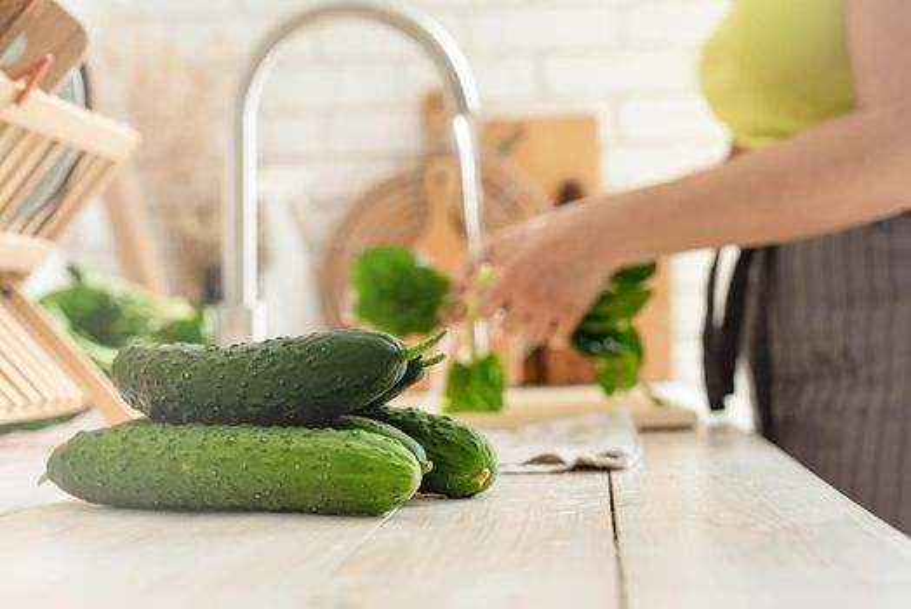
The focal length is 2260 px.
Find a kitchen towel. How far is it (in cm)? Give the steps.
Position in the image: (569, 444)
Edge pixels: (498, 451), (638, 437)
Span in pixels = √((638 - 498)² + (451 - 437)²) = 141 px
Physical span ≈ 7.1 cm
Distance from the camera = focal length · physical span / span in pixels = 2260 · 7.1 / 141 = 113.8 cm
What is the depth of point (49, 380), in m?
1.09
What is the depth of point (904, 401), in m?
1.25
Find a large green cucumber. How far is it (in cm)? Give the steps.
Position in the image: (235, 468)
Edge pixels: (47, 465), (419, 475)
Span in pixels = √((419 - 47)² + (475 - 465)²) = 372 px
Physical span ≈ 14.7 cm
Distance from the camera = focal length · physical span / span in pixels = 2260 · 14.7 / 372 = 89.3 cm
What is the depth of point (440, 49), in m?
1.35
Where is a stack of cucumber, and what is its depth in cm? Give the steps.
Position in the image: (273, 430)
Edge pixels: (54, 451), (478, 434)
Span in pixels = √((478 - 54)² + (451 - 434)²) = 424 px
Physical span ≈ 17.1 cm
Distance from the camera = focal length · physical span / span in pixels = 2260 · 17.1 / 424 = 91.1 cm
